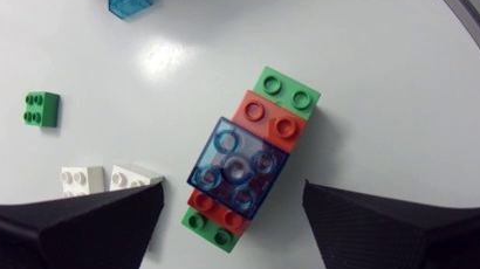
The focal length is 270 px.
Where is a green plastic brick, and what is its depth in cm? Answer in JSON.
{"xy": [275, 87], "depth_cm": 12.7}
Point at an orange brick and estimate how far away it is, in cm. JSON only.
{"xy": [262, 117], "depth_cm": 11.9}
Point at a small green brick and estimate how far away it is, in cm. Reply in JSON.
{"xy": [41, 101], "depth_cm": 19.2}
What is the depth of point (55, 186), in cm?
20.4
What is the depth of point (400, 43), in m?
0.149
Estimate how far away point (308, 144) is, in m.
0.159
